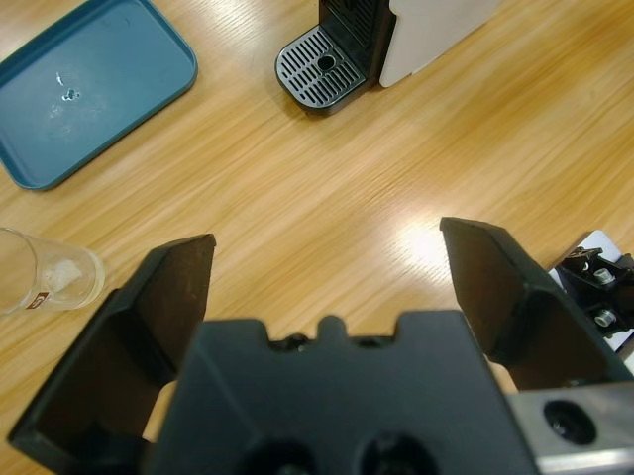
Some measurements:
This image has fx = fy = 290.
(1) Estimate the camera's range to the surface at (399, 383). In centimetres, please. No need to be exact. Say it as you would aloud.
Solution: Five centimetres
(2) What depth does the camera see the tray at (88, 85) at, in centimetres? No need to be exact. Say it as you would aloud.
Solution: Thirty-three centimetres
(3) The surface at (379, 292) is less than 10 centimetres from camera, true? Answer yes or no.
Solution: No
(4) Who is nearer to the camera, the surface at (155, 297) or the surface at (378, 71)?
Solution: The surface at (155, 297)
